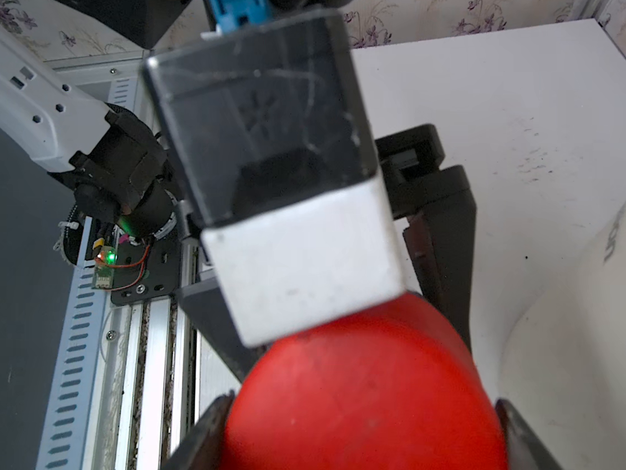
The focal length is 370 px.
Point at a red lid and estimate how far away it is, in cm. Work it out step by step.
Location: (363, 451)
Edge pixels: (228, 418), (497, 418)
Size in the image = 497 - 228 = 269 px
Real size ≈ 5.9 cm
Distance = focal length × real size / size in the image = 370 × 5.9 / 269 = 8.1 cm
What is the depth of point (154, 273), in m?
0.43
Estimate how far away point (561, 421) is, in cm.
25.0
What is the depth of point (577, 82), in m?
0.61
